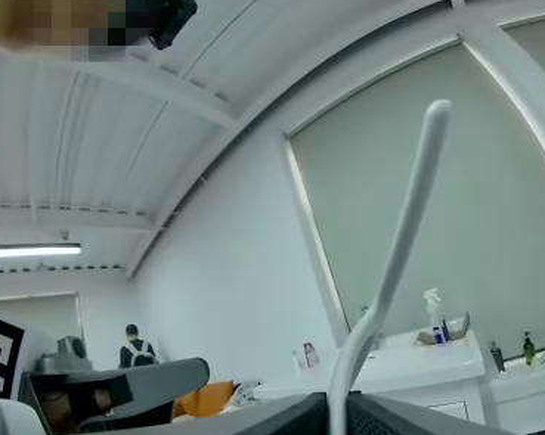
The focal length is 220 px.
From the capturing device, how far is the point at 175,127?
6.871 feet

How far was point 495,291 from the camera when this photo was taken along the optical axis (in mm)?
744

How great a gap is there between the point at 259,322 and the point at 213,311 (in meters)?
0.660

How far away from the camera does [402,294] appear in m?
1.101

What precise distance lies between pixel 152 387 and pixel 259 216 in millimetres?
1665

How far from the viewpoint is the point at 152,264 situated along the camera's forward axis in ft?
11.042

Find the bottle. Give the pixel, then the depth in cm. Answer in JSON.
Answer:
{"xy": [434, 316], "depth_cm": 66.5}

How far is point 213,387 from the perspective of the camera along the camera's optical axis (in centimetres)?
169.5

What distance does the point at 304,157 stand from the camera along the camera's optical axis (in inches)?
71.93

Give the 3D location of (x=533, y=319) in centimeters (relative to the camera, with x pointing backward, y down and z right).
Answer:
(-55.2, 44.4, 131.5)

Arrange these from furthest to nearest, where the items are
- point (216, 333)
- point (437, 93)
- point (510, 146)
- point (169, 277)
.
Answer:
1. point (169, 277)
2. point (216, 333)
3. point (437, 93)
4. point (510, 146)

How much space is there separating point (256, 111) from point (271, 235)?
102.7cm

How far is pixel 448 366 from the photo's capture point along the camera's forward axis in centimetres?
40.0

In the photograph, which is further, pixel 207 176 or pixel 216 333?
pixel 207 176

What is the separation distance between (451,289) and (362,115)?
1340 mm

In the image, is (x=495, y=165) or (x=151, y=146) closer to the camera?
(x=495, y=165)

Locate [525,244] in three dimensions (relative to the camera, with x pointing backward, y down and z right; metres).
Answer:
(-0.689, 0.046, 1.274)

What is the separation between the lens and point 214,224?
2.225 metres
